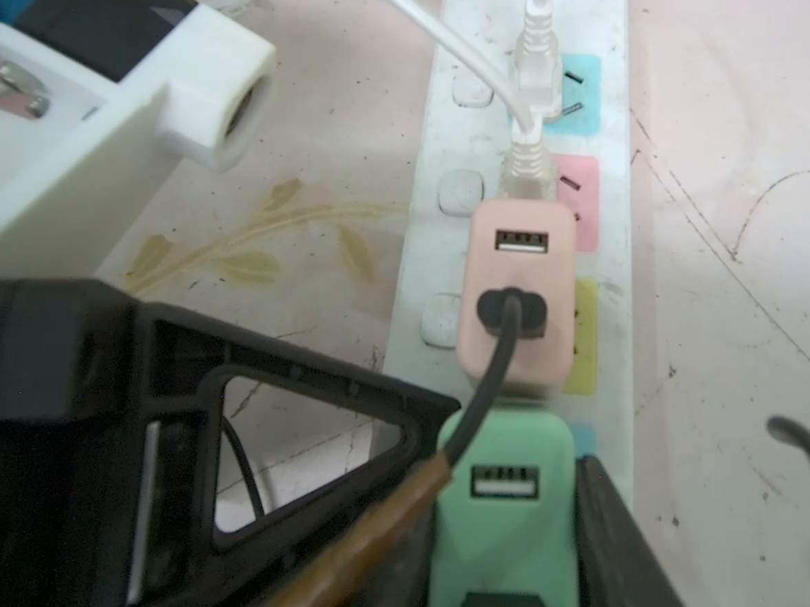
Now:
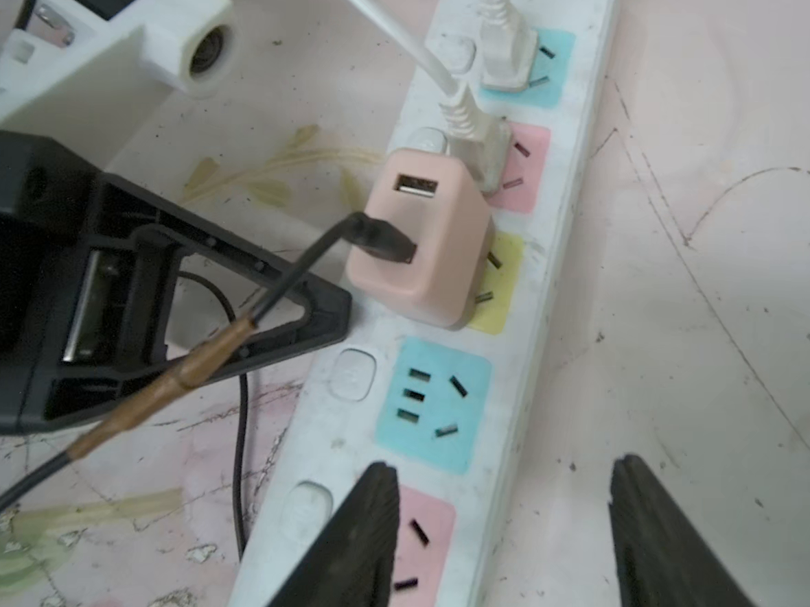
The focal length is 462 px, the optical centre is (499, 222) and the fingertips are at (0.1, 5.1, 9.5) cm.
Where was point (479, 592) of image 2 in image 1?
out of view
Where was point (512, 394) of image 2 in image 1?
[622, 458]
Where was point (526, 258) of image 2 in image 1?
[603, 302]
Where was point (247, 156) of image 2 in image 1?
[210, 227]
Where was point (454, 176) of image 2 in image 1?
[566, 224]
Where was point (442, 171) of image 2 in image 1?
[550, 220]
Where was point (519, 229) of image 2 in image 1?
[588, 270]
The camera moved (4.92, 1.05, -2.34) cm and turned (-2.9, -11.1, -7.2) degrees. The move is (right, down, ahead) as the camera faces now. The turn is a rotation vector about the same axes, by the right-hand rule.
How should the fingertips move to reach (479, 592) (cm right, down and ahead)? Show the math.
In image 1: out of view, so can't triangulate
Depth ~ 13.8 cm
Right of the camera ~ -0.6 cm
Down from the camera ~ 10.3 cm
Offset = (right, down, depth) - fingertips = (-0.6, 10.3, 13.8) - (0.1, 5.1, 9.5) = (-0.7, 5.2, 4.3) cm
If I closed now, would that point be between the fingertips? no
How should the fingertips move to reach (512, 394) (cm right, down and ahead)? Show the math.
In image 1: (622, 458)
Lens distortion: small
With the camera's turn undone = (622, 458) rotated by (2.9, 11.1, 7.2) degrees = (688, 463)
Parallax in x = 688 - 512 = 176 px
Pixels from centre = 688 - 499 = 189 px
Depth = (focal length * move right - pixels from centre * move ahead) / parallax = (462 * 4.92 - 189 * (-2.34)) / 176 = (2273.04 - (-442.26)) / 176 = 2715.3 / 176 = 15.4 cm
Right of the camera ~ 0.4 cm
Down from the camera ~ 5.3 cm
Offset = (right, down, depth) - fingertips = (0.4, 5.3, 15.4) - (0.1, 5.1, 9.5) = (0.3, 0.2, 5.9) cm
If I closed now, would that point be between the fingertips? no
